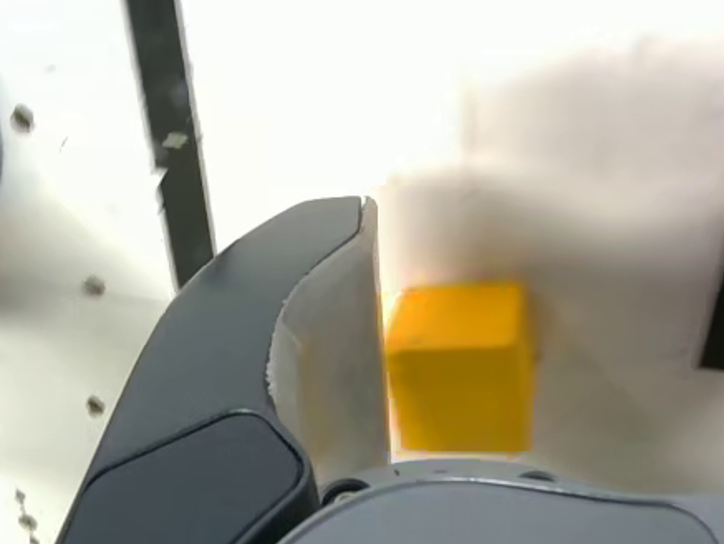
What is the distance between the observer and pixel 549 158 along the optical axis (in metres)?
0.193

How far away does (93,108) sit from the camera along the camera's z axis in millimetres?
229

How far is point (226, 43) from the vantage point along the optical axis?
0.205m

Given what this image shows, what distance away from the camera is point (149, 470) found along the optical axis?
70 mm

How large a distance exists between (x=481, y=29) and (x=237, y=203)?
0.102 meters

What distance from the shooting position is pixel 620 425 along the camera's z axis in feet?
0.752

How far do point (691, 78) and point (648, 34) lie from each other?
17 millimetres

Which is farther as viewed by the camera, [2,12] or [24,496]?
[24,496]

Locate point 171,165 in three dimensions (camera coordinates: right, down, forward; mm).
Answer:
(-68, -38, 231)

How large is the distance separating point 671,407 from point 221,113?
183 millimetres

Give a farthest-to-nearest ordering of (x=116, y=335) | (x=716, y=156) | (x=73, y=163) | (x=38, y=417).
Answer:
1. (x=38, y=417)
2. (x=116, y=335)
3. (x=73, y=163)
4. (x=716, y=156)

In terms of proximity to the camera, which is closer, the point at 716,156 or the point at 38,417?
the point at 716,156

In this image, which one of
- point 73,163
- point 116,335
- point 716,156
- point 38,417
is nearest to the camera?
point 716,156

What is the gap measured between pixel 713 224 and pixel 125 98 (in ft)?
0.639

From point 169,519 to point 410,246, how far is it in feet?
0.533

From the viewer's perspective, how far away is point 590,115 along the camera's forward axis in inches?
7.27

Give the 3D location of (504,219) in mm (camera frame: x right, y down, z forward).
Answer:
(46, -17, 206)

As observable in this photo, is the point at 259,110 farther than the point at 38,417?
No

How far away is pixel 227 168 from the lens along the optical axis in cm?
22.5

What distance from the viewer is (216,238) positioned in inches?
9.44

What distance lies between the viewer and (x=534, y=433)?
24.1 cm

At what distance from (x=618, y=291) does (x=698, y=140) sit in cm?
5.2

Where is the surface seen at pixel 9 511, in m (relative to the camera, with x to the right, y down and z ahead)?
(-0.199, 0.135, 0.365)
